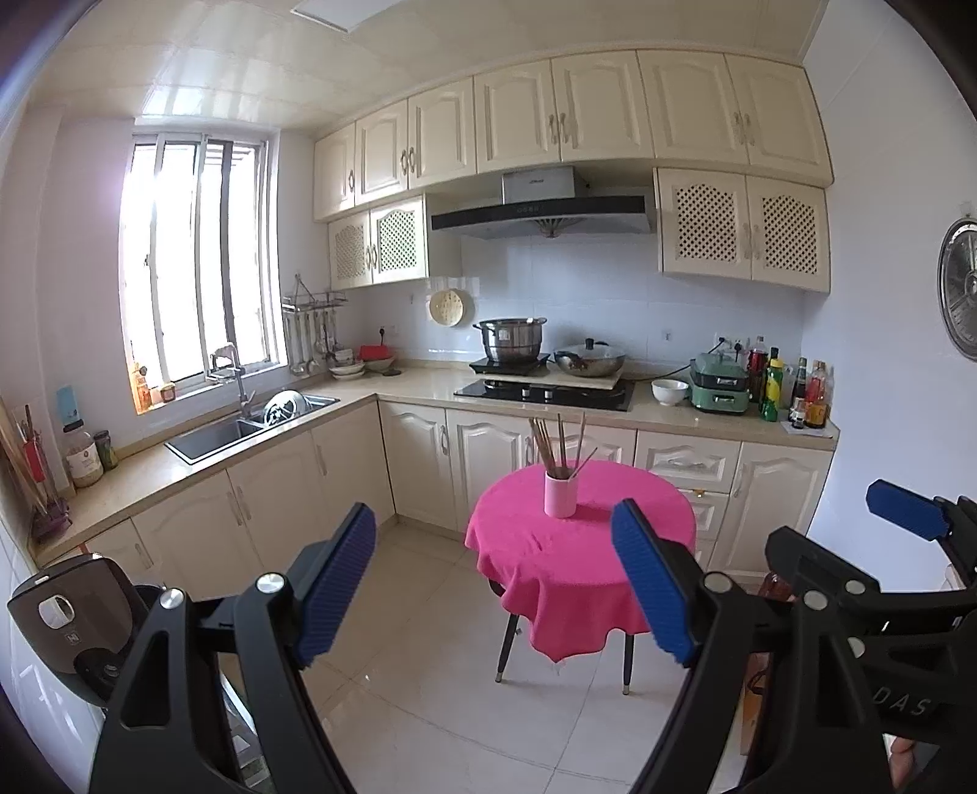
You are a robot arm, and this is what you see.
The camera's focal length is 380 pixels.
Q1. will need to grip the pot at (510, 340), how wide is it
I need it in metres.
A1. It measures about 0.267 m.

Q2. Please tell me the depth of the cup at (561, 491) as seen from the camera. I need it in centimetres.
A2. Somewhere near 86.8 cm.

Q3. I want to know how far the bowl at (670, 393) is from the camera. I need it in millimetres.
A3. Around 1349 mm.

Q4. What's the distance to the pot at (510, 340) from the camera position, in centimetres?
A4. About 161.3 cm from the camera.

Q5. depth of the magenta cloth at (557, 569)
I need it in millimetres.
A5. It's 711 mm away.

